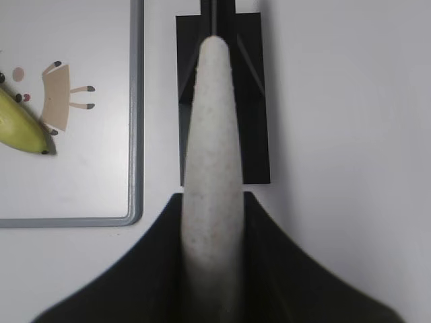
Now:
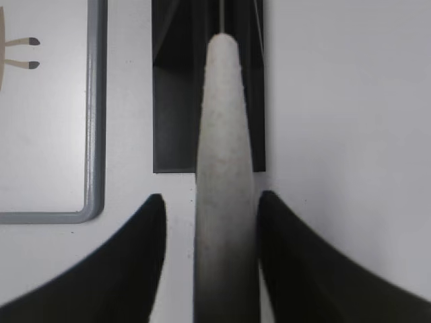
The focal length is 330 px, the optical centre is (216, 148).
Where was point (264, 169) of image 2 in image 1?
[269, 182]
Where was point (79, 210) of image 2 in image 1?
[124, 215]
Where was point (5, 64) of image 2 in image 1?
[70, 106]
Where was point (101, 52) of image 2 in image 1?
[140, 94]
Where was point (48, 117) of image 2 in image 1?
[101, 144]
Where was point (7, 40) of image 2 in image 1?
[71, 88]
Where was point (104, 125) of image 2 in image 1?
[142, 149]
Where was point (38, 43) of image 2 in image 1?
[94, 90]
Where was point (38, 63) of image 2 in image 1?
[93, 105]
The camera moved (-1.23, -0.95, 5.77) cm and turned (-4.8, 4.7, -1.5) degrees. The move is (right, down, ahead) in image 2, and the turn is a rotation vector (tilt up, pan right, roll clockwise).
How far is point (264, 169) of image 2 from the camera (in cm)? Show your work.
Same point in image 1: (269, 182)
Lens distortion: small
Without the rotation = (269, 182) rotated by (4.8, -4.7, 1.5) degrees = (241, 155)
Parallax in x = 241 - 264 = -23 px
Pixels from centre = 241 - 216 = 25 px
Depth = (focal length · move right - pixels from centre · move ahead) / parallax = (330 · (-1.23) - 25 · 5.77) / (-23) = (-405.9 - 144.25) / (-23) = -550.15 / (-23) = 23.9 cm
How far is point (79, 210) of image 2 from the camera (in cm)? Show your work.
Same point in image 1: (124, 215)
Lens distortion: small
Without the rotation = (124, 215) rotated by (4.8, -4.7, 1.5) degrees = (94, 185)
Parallax in y = 185 - 210 = -25 px
Pixels from centre = 185 - 148 = 37 px
Depth = (focal length · move down - pixels from centre · move ahead) / parallax = (330 · (-0.95) - 37 · 5.77) / (-25) = (-313.5 - 213.49) / (-25) = -526.99 / (-25) = 21.1 cm
